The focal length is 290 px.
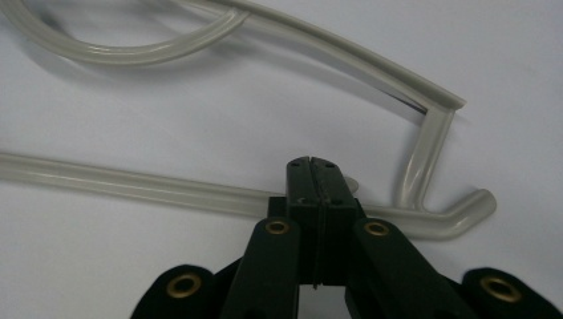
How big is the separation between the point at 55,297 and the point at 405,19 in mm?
210

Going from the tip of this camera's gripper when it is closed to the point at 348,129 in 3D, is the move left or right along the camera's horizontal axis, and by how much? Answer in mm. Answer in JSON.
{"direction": "right", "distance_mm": 22}

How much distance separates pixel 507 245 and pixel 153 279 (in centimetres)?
13.6

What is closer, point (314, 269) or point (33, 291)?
point (314, 269)

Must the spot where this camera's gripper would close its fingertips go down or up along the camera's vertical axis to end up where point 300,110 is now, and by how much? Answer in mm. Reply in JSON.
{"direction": "up", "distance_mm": 29}

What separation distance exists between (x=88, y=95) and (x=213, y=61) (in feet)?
0.20

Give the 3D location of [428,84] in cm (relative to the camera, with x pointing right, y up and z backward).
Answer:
(6.8, 3.5, -13.3)

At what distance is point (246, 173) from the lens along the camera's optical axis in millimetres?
123

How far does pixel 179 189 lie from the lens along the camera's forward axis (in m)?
0.12

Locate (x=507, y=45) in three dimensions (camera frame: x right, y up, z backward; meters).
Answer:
(0.126, 0.063, -0.159)

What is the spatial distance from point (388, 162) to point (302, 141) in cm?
3.9

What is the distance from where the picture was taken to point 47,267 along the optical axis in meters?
0.10

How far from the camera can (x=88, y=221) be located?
0.11m

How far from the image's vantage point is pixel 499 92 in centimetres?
14.5

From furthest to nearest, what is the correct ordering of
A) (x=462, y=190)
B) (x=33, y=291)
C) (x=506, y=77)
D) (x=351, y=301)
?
(x=506, y=77) → (x=462, y=190) → (x=33, y=291) → (x=351, y=301)

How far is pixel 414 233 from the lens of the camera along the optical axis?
9.8 centimetres

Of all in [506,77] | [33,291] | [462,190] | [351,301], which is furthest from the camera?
[506,77]

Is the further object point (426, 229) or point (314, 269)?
point (426, 229)

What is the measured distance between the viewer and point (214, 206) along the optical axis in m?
0.12

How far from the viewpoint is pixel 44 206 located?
114mm

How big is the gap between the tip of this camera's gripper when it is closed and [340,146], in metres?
0.03

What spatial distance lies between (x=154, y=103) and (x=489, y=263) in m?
0.16

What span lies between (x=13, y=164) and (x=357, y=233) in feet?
0.47

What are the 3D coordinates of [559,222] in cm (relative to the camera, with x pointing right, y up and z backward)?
(11.2, -2.6, -11.6)

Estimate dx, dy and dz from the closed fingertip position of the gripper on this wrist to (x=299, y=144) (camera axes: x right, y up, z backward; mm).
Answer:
(-1, 13, -17)

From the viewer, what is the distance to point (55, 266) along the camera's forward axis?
105 millimetres
